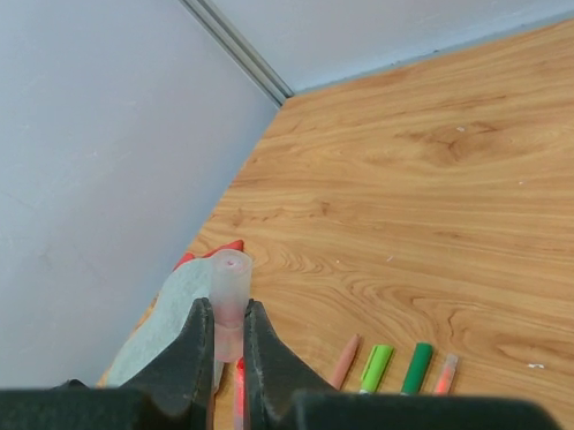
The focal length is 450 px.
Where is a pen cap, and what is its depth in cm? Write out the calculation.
Location: (229, 264)
Endpoints: (211, 304), (246, 307)
Apparent size = sqrt((246 - 211)**2 + (307 - 304)**2) = 35 px
Real size ~ 1.0 cm
Depth = focal length * real size / apparent size = 450 * 1.0 / 35 = 12.9 cm
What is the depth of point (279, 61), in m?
0.820
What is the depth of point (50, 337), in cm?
74.5
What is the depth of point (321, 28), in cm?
68.4
